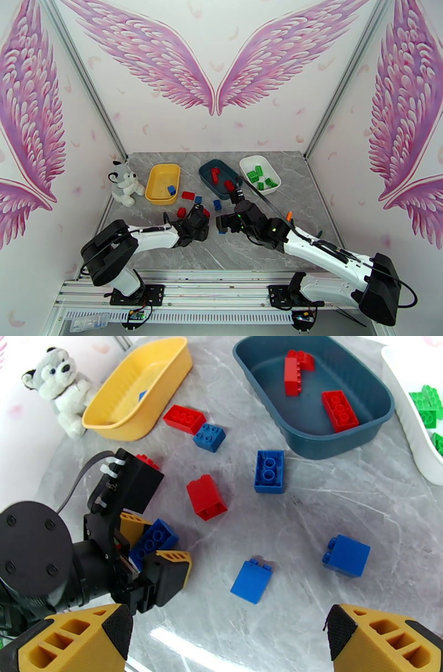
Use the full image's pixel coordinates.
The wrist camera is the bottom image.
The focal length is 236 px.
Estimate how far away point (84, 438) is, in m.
0.434
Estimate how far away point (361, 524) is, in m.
0.235
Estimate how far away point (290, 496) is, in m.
0.269
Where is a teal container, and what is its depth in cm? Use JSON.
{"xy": [332, 369], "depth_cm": 30.4}
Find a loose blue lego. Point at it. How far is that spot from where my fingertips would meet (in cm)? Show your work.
Where the fingertips would meet: pixel (232, 621), depth ≈ 9.0 cm
Loose blue lego: pixel (252, 581), depth ≈ 23.4 cm
Forward = object depth − fingertip depth = 23.4 − 9.0 = 14.4 cm
Right of the fingertips ≈ 2.3 cm
Down from the fingertips ≈ 2.9 cm
Distance = √(forward² + right² + down²) = √(14.4² + 2.3² + 2.9²) = 14.9 cm
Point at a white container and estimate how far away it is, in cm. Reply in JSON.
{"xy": [410, 430], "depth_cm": 22.3}
